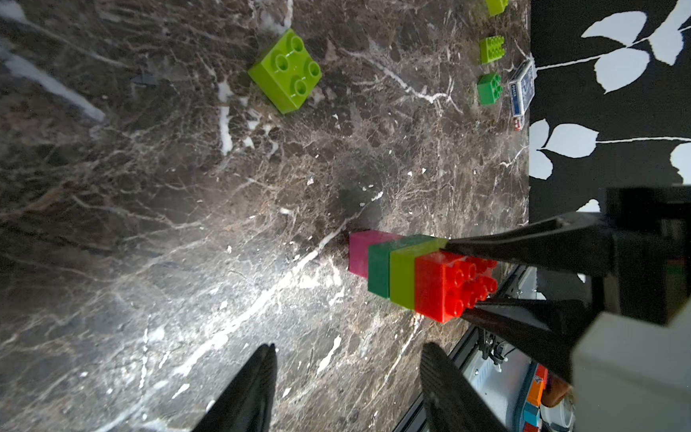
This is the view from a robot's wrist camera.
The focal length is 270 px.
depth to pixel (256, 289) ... 0.175 metres
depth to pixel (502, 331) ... 0.150 metres
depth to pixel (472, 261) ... 0.165 metres
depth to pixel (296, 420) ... 0.209 metres
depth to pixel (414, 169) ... 0.291 metres
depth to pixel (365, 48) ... 0.223 metres
